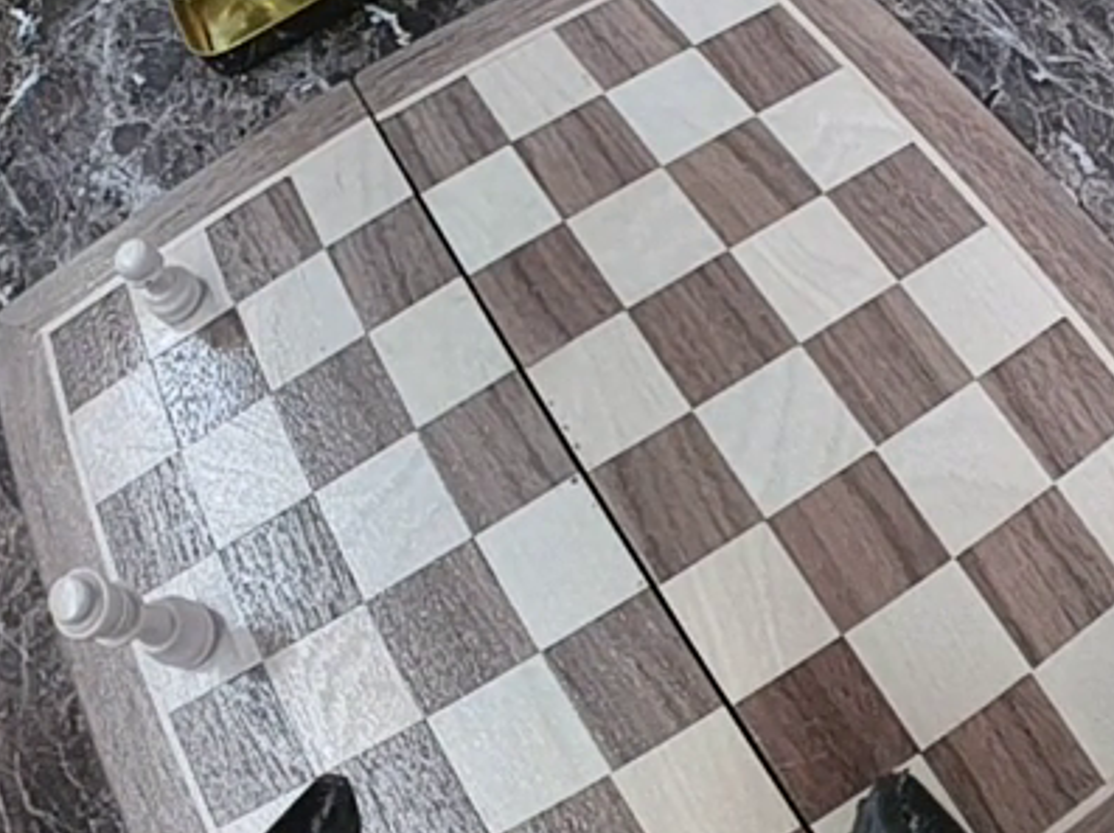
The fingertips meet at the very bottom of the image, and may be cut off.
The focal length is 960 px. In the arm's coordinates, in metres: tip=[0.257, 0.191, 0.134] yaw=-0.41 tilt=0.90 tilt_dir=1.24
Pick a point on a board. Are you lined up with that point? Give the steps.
Board: pixel (691, 424)
Spot straight below the gripper: (667, 799)
Gap right in the picture ≈ 0.008 m
Gap up in the picture ≈ 0.083 m
Picture right, in the arm's axes = (cos(yaw), sin(yaw)) = (cos(-0.41), sin(-0.41)) = (0.917, -0.399)
Picture up, in the arm's axes = (-sin(yaw), cos(yaw)) = (0.399, 0.917)
Move = gap right × picture right + gap up × picture up = 0.008 × (0.917, -0.399) + 0.083 × (0.399, 0.917) = (0.040, 0.073) m
Goal = tip + move = (0.257, 0.191) + (0.040, 0.073) = (0.297, 0.264) m
Distance to move = √(0.040² + 0.073²) = 0.083 m
Lined up (within 0.02 m)? 0.083 ≥ 0.02, so no
